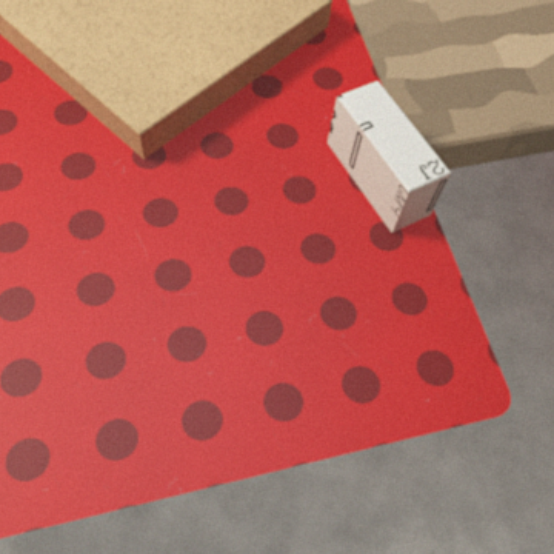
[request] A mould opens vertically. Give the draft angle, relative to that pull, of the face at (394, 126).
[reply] Approximately 90°
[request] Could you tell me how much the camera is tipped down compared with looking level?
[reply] Approximately 62°
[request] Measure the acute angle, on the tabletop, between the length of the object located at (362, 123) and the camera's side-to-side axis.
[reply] Approximately 61°
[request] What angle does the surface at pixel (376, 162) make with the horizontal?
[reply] Approximately 89°
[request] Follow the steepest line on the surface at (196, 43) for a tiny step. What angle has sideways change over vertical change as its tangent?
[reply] Approximately 90°
